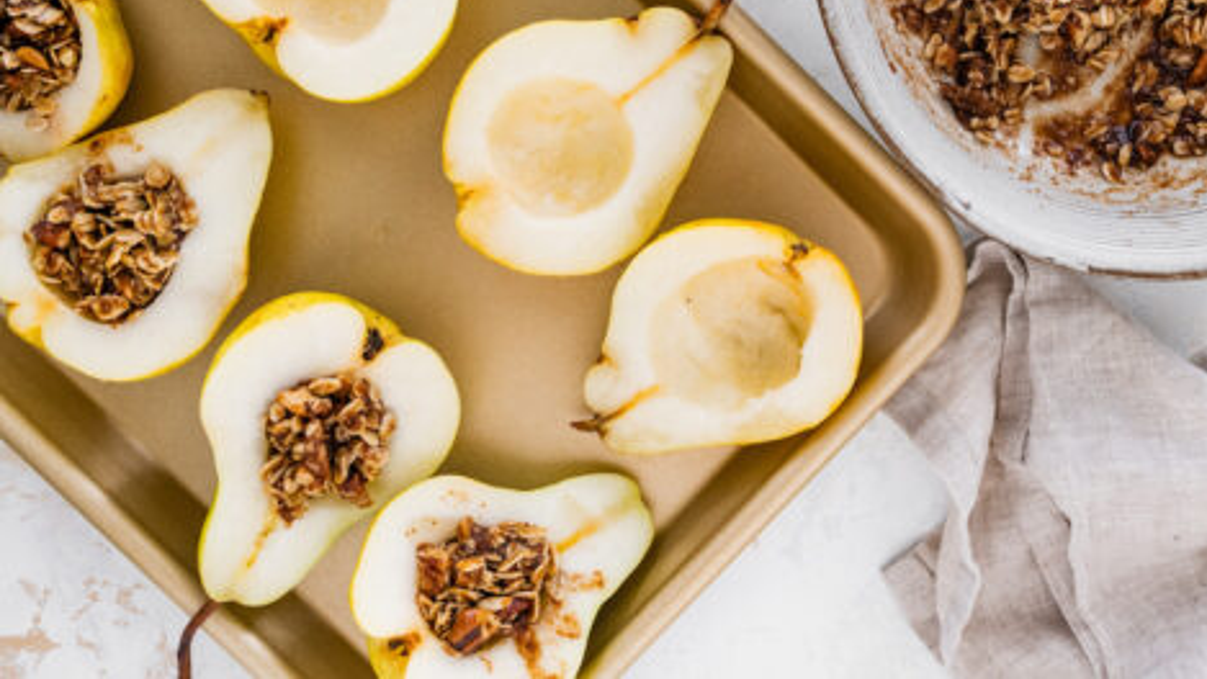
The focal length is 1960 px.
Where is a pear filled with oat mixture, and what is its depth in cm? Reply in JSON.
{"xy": [312, 438], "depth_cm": 54.5}
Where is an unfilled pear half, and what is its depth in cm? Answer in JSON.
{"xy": [585, 132], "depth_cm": 55.1}
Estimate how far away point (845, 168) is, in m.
0.572
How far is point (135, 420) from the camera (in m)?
0.581
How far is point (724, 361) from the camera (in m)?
0.564
